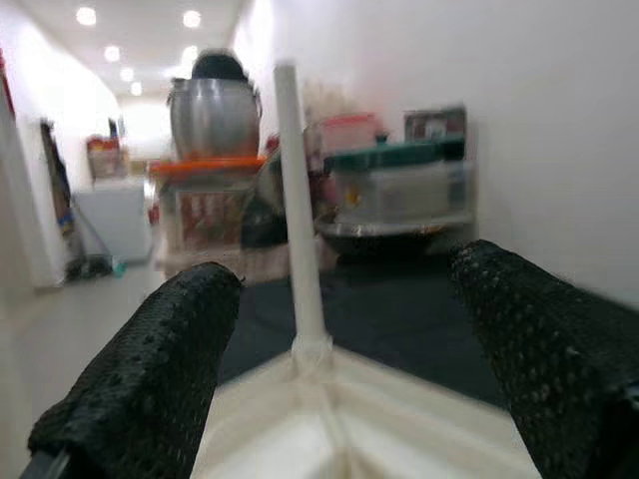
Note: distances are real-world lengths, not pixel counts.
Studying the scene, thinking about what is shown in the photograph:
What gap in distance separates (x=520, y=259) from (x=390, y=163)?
892 mm

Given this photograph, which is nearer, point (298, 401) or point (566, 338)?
point (566, 338)

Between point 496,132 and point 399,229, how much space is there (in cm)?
29.7

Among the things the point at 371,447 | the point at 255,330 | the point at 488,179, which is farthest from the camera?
the point at 488,179

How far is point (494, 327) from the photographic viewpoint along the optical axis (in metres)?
0.082

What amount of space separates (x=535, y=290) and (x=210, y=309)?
2.52 inches

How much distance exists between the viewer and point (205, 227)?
1203 millimetres

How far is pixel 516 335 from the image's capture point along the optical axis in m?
0.074

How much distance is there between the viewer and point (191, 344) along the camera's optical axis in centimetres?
7.3

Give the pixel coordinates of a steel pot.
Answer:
(214, 115)

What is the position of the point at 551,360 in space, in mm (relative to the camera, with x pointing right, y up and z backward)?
(37, -20, -66)

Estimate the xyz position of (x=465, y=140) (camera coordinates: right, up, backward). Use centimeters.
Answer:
(33.9, 23.5, -96.9)

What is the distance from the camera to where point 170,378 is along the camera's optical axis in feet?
0.214

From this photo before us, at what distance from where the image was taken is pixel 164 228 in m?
1.188

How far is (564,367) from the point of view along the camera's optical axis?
0.063 m

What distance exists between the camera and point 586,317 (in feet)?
0.222

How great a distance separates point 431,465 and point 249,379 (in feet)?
0.695

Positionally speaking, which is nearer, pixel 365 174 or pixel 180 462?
pixel 180 462
